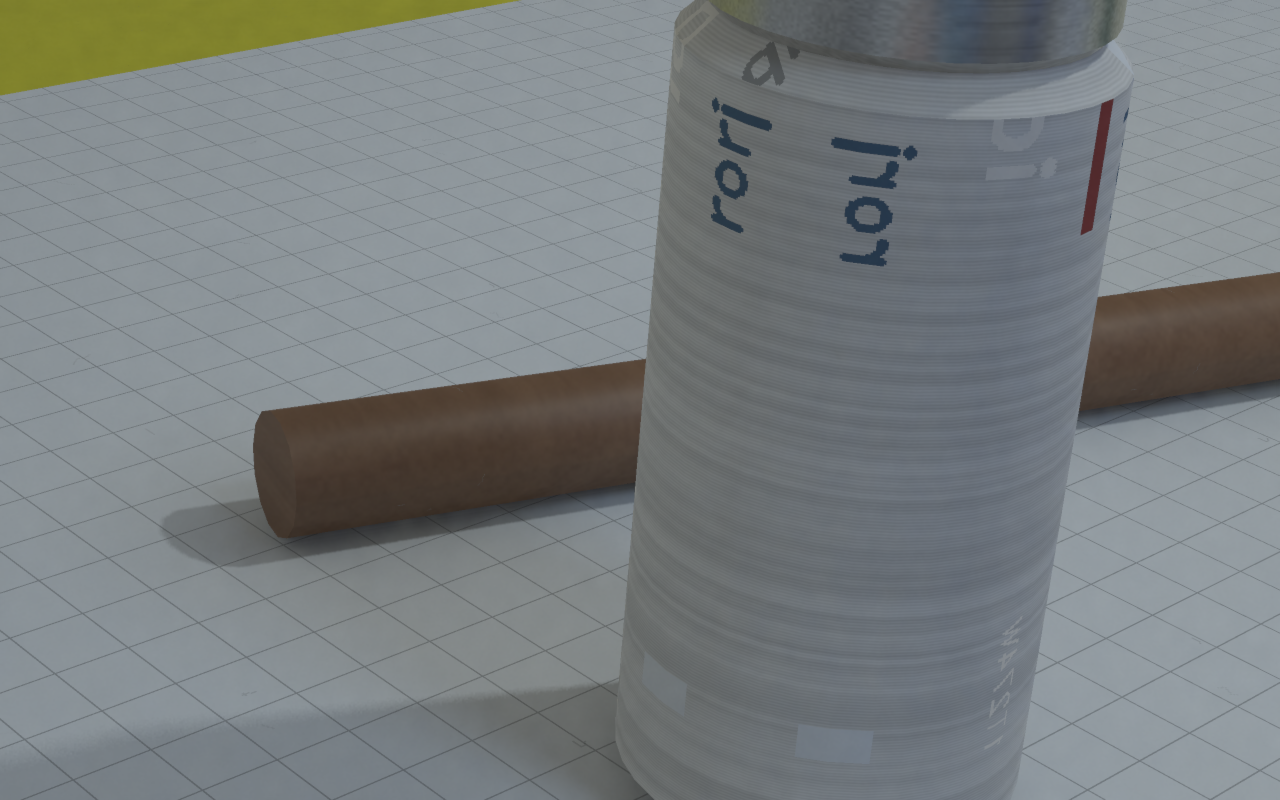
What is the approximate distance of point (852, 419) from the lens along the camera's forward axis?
36.0 cm

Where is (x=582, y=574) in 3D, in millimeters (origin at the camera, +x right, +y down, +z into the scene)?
(-11, 33, 481)

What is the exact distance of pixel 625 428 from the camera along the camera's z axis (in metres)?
0.499

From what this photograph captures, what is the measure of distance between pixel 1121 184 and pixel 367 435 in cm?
30.5

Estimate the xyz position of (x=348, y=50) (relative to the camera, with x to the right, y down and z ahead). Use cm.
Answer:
(-8.9, -10.6, 76.5)

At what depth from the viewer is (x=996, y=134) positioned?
0.343m

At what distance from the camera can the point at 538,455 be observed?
0.491 meters

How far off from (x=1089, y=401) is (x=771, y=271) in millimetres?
215

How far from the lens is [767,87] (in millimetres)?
347

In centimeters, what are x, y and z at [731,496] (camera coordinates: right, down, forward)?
(1.4, 1.4, 37.3)

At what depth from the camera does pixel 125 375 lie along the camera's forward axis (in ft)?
1.789

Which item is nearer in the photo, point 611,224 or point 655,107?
point 611,224

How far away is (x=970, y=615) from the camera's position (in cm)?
37.8

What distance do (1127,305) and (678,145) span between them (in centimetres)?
21.8

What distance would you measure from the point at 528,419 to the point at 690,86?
14.2 centimetres

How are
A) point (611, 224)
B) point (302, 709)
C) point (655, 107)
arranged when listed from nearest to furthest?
1. point (302, 709)
2. point (611, 224)
3. point (655, 107)

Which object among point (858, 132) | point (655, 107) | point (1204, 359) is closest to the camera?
point (858, 132)

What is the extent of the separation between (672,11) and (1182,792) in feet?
1.489

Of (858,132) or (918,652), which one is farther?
(918,652)

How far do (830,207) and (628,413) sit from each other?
15.7 centimetres

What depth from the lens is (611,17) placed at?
2.684ft

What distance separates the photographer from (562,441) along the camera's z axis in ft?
1.617

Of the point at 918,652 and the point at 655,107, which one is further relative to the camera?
the point at 655,107
